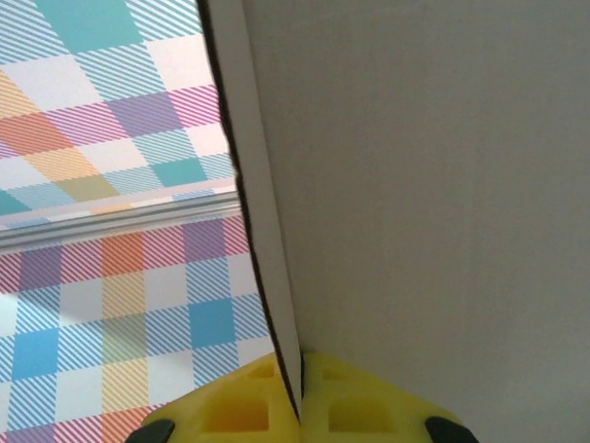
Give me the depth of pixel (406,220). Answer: 3 inches
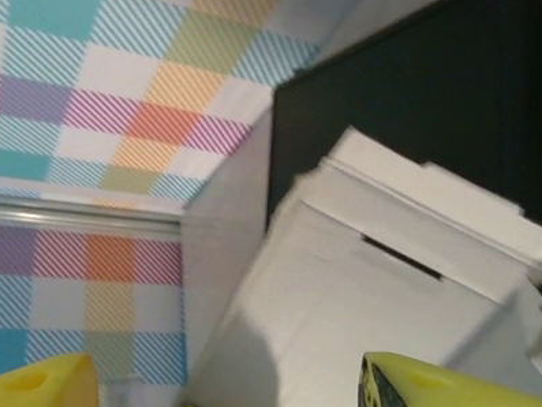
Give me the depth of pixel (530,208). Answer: 12 inches
